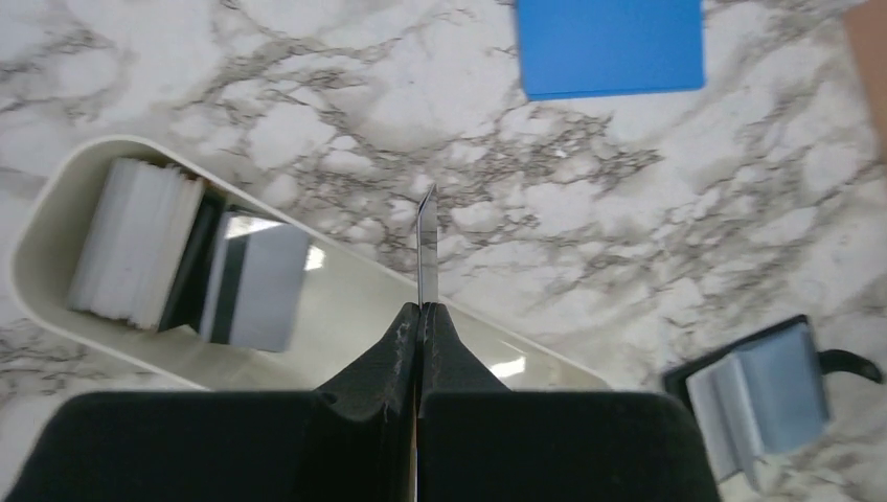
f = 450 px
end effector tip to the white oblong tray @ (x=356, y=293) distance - 18.1 cm
